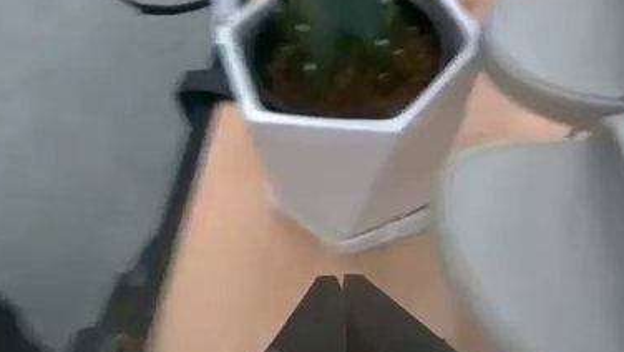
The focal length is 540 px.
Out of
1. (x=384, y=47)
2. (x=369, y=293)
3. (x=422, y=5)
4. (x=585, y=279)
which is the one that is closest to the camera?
(x=369, y=293)

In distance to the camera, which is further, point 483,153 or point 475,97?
point 475,97

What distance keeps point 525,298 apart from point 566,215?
3.2 centimetres

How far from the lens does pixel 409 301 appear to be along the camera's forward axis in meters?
0.345

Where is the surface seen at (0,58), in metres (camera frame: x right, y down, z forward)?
(-0.802, -0.301, 1.366)

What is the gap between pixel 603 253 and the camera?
17.0 cm

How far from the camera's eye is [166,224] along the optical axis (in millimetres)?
402

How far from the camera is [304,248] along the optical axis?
375mm

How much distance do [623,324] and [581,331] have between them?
12mm

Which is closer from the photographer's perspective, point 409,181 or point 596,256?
point 596,256

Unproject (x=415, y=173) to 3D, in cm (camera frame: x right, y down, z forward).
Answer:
(5.8, -0.1, 30.6)

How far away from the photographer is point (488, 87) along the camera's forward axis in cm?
44.3

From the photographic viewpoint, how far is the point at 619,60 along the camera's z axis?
21.0 centimetres

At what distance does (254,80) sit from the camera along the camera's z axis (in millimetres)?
299

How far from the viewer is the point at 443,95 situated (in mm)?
267

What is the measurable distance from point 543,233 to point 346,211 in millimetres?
157

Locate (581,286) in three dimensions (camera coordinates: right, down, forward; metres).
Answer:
(0.084, 0.034, 0.168)

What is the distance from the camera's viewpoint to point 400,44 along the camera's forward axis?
281 mm

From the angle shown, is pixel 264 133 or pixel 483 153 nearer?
pixel 483 153

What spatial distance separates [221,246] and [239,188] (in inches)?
1.98

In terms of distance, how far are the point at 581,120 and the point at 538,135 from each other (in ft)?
0.663

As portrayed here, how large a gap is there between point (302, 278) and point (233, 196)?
0.088 meters

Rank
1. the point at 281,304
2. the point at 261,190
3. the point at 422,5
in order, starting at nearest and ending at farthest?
the point at 422,5 → the point at 281,304 → the point at 261,190
